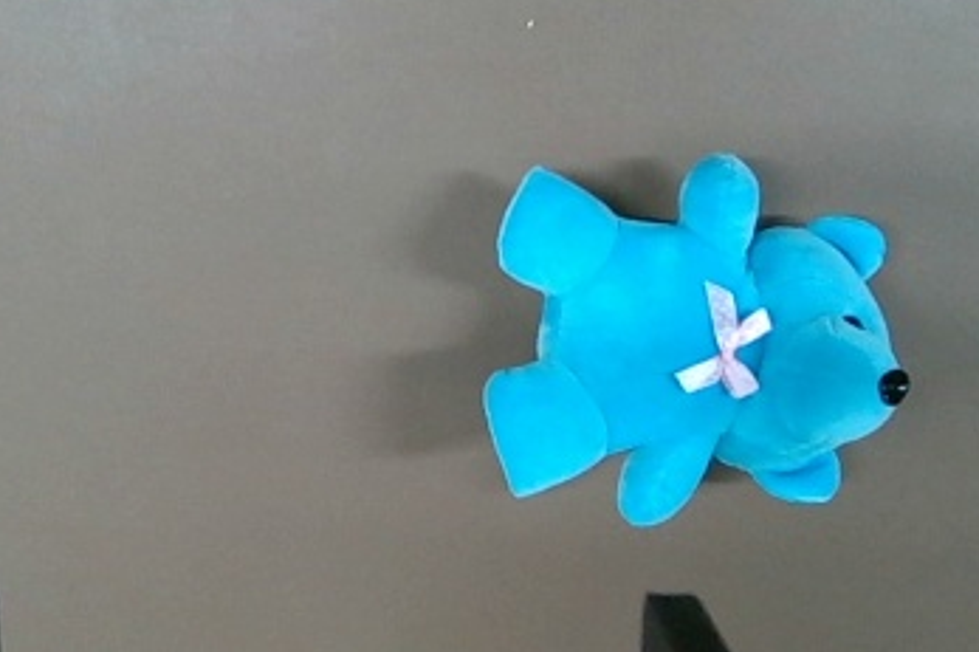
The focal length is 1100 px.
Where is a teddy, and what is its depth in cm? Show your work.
Location: (703, 340)
Edge pixels: (536, 350), (884, 323)
Apparent size = sqrt((884 - 536)^2 + (350 - 323)^2) = 349 px
Physical size: about 15.8 cm
Distance from the camera = focal length * physical size / apparent size = 1100 * 15.8 / 349 = 49.8 cm
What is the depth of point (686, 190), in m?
0.524
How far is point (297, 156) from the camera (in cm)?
54.1
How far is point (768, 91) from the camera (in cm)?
52.2
